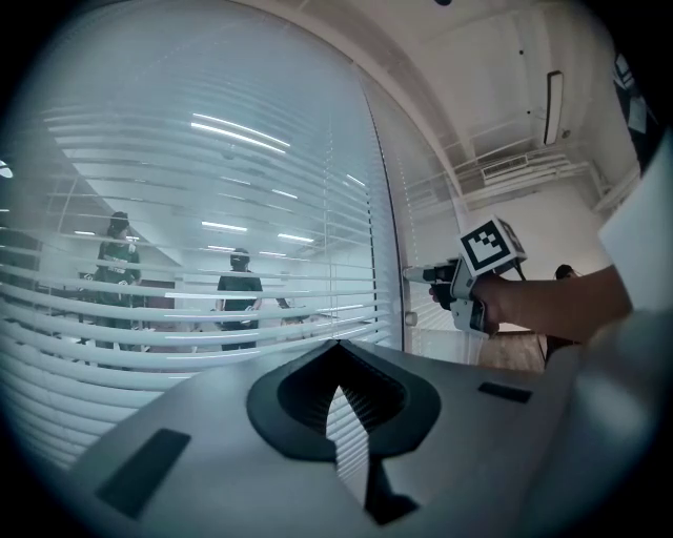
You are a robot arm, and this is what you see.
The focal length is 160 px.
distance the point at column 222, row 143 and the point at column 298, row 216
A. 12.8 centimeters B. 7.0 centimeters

A

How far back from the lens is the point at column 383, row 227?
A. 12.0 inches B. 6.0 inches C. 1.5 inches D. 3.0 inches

A

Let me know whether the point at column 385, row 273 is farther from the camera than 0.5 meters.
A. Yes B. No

B

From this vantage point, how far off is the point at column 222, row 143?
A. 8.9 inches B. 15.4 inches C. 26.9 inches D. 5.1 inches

D

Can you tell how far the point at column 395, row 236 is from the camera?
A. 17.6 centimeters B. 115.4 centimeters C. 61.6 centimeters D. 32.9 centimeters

D

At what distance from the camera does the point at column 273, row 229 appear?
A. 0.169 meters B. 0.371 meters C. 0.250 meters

A

